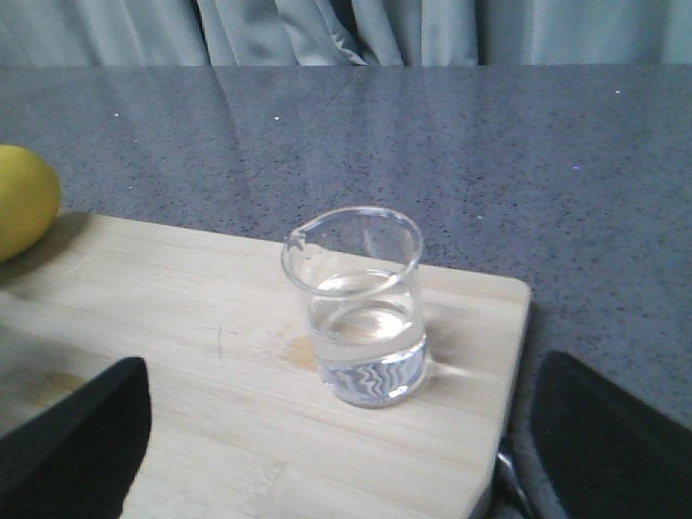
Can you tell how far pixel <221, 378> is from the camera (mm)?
Somewhere near 218 millimeters.
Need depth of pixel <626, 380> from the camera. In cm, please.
Roughly 21.2 centimeters from the viewpoint.
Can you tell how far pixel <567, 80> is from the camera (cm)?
Estimated at 46.0 centimeters.
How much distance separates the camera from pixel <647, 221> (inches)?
That's 11.5 inches.
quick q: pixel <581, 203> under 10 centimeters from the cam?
no
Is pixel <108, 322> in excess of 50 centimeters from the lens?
no
